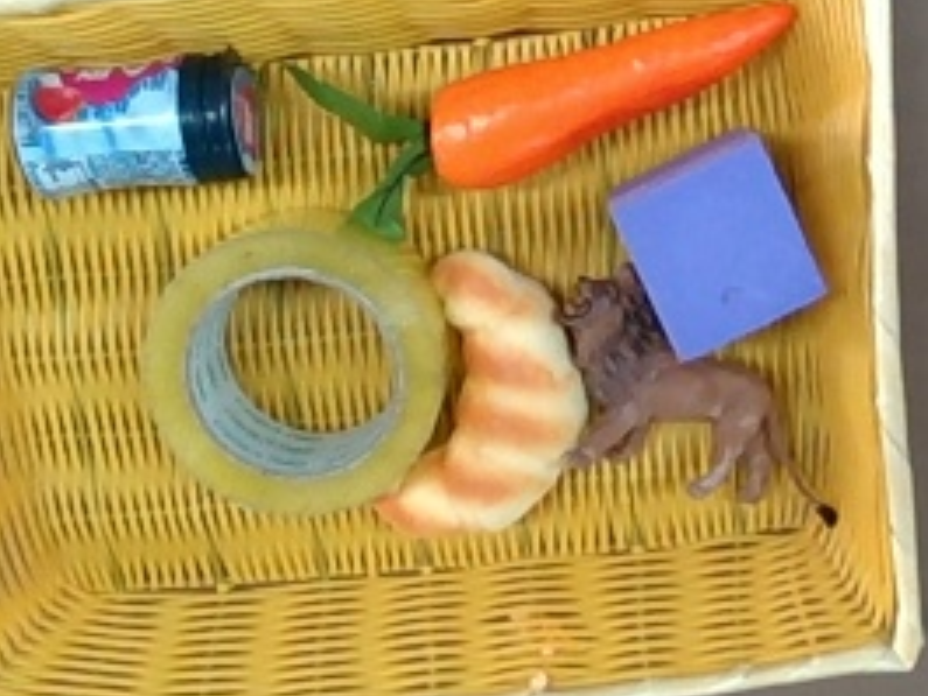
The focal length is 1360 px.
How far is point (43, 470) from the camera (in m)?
0.564
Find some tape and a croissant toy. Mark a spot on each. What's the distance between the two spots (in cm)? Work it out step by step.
Tape: pixel (292, 372), depth ~ 55.4 cm
Croissant toy: pixel (499, 396), depth ~ 51.8 cm
Gap in the image plane ~ 8.9 cm
Depth gap = 55.4 - 51.8 = 3.6 cm
Total distance = sqrt(gap in the image plane**2 + depth gap**2) = sqrt(8.9**2 + 3.6**2) = 9.6 cm
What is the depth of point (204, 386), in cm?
52.0
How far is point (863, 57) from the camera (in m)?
0.468
